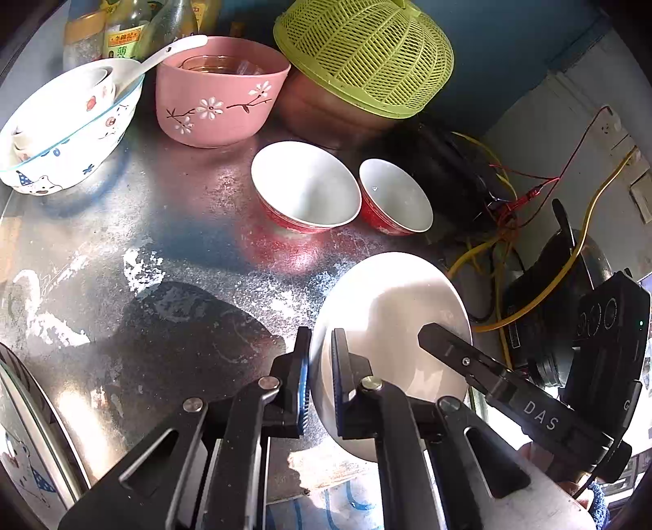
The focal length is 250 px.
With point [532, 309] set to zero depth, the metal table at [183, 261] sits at -82 millimeters.
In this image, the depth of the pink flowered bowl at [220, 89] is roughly 166 millimeters.
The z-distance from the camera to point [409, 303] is 152 millimeters.
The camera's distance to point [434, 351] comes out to 143 millimeters.
